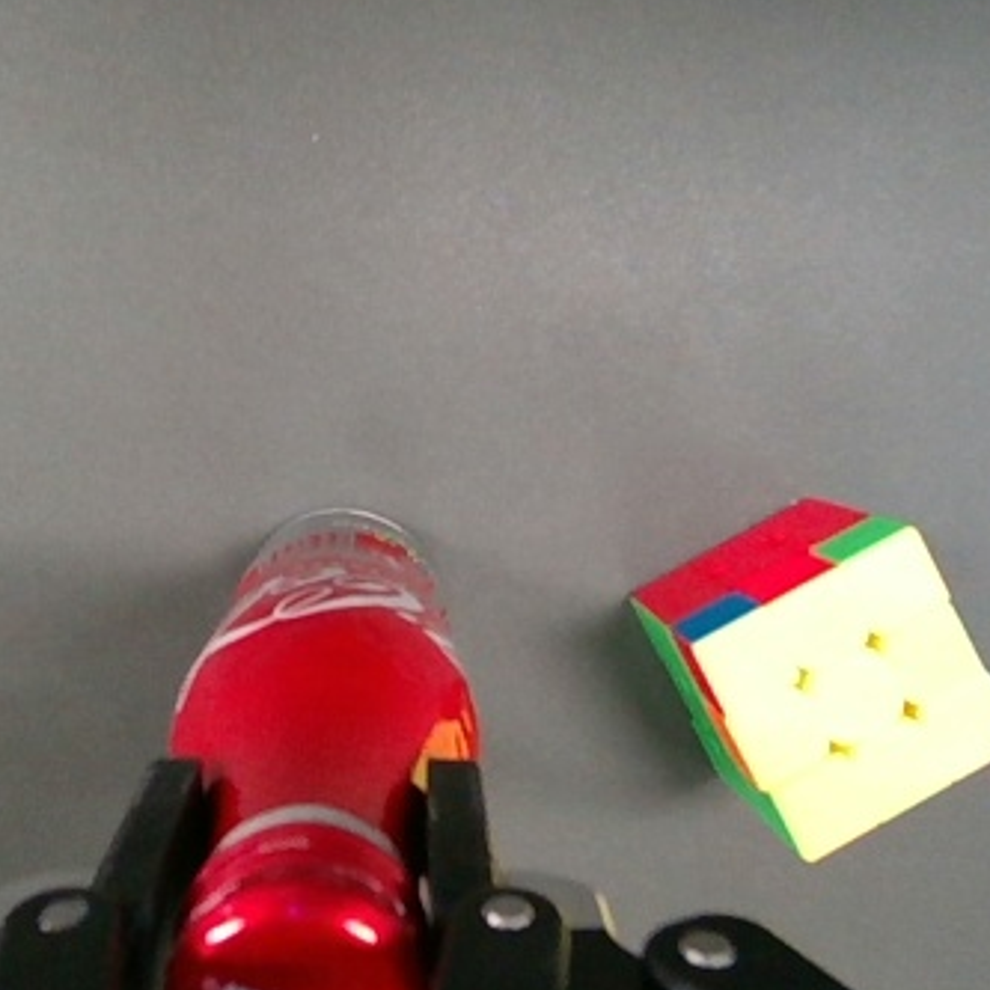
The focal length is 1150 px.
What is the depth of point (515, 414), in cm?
29.4
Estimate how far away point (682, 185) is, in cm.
29.2
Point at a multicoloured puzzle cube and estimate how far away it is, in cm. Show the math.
Location: (827, 673)
Edge pixels: (750, 527), (906, 811)
Size in pixels = sqrt((906 - 750)**2 + (811 - 527)**2) = 324 px
Physical size ~ 7.4 cm
Distance from the camera = focal length * physical size / size in pixels = 1150 * 7.4 / 324 = 26.3 cm
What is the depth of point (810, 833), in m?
0.249
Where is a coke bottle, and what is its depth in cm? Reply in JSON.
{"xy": [313, 789], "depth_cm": 14.1}
